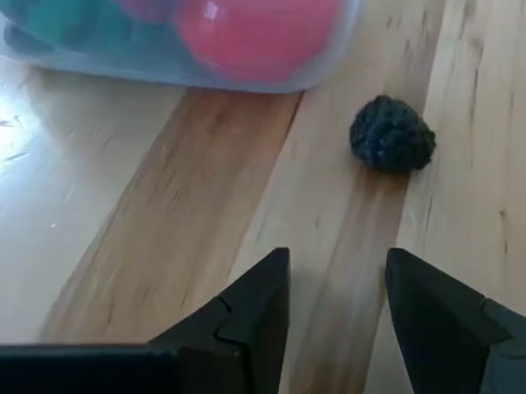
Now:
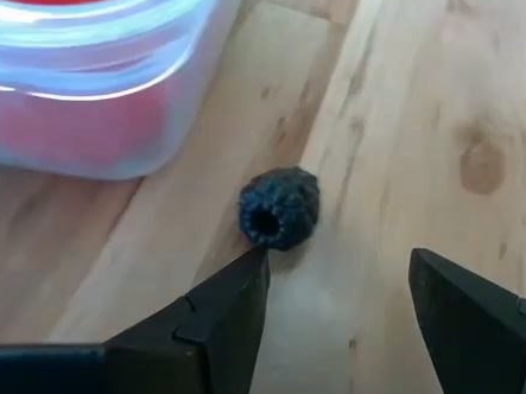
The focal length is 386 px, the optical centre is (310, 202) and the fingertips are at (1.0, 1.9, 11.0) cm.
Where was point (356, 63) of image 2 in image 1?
out of view
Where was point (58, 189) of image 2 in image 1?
[237, 105]
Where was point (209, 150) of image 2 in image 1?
[352, 70]
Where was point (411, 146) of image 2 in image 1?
out of view
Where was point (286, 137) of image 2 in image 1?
[414, 58]
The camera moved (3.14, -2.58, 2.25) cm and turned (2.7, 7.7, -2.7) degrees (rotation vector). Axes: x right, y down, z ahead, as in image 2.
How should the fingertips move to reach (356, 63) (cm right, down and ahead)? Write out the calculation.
Match in image 1: out of view, so can't triangulate
Depth by eye ≈ 16.3 cm
Right of the camera = (x - centre x) · depth / focal length = (356 - 310) · 16.3 / 386 = 1.9 cm
Down from the camera = (y - centre y) · depth / focal length = (63 - 202) · 16.3 / 386 = -5.9 cm
Offset = (right, down, depth) - fingertips = (1.9, -5.9, 16.3) - (1.0, 1.9, 11.0) = (0.9, -7.8, 5.3) cm
Between the fingers? no
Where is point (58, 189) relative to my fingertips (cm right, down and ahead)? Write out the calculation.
Match in image 1: (237, 105)
Lens distortion: small
Without the rotation = (237, 105) rotated by (-2.7, -7.7, 2.7) degrees = (187, 117)
Parallax in x = 187 - 58 = 129 px
Pixels from centre = 187 - 310 = -123 px
Depth = (focal length · move right - pixels from centre · move ahead) / parallax = (386 · 3.14 - (-123) · 2.25) / 129 = (1212.04 - (-276.75)) / 129 = 1488.79 / 129 = 11.5 cm
Right of the camera = (x - centre x) · depth / focal length = (58 - 310) · 11.5 / 386 = -7.5 cm
Down from the camera = (y - centre y) · depth / focal length = (189 - 202) · 11.5 / 386 = -0.4 cm
Offset = (right, down, depth) - fingertips = (-7.5, -0.4, 11.5) - (1.0, 1.9, 11.0) = (-8.5, -2.3, 0.5) cm
Between the fingers? no
